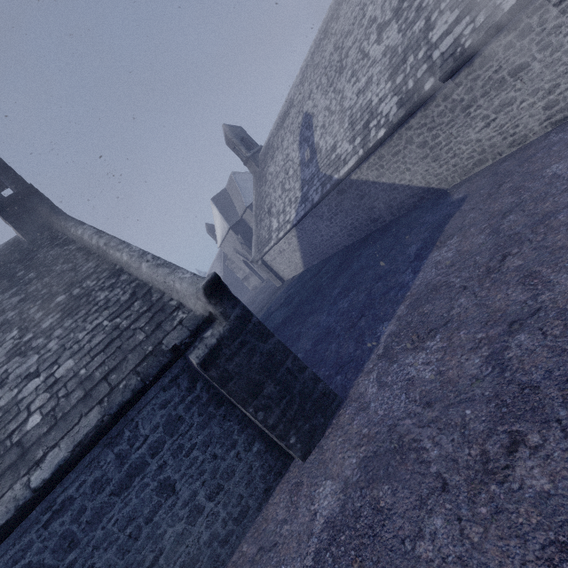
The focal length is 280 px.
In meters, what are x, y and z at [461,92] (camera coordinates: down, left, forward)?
(-5.29, -4.92, 7.85)

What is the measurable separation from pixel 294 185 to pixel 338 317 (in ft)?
36.3

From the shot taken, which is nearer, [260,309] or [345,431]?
[345,431]

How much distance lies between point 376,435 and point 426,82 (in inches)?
371

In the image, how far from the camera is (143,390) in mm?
4270

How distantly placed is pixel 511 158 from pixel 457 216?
2270mm

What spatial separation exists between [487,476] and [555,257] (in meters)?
3.21

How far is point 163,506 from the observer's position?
4207mm

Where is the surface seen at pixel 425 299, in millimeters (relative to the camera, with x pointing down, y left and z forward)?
(313, -2852, 5723)

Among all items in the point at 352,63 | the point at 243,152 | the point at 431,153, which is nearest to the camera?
the point at 431,153

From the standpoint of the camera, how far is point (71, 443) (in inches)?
153

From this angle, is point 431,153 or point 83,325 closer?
point 83,325

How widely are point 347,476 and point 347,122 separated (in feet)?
41.2

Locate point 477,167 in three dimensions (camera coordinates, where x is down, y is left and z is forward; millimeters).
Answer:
(-3653, -6071, 8891)

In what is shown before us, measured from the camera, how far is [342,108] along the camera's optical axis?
12.4 meters

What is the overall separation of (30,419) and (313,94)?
1729 centimetres

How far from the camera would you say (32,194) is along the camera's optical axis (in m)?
9.19

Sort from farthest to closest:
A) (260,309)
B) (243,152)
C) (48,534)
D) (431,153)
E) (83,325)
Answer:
1. (243,152)
2. (260,309)
3. (431,153)
4. (83,325)
5. (48,534)

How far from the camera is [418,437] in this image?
3.53 meters

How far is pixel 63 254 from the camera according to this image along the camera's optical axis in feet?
25.2

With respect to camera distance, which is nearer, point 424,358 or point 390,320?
point 424,358

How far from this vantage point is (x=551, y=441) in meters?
2.51

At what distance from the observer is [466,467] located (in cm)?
287
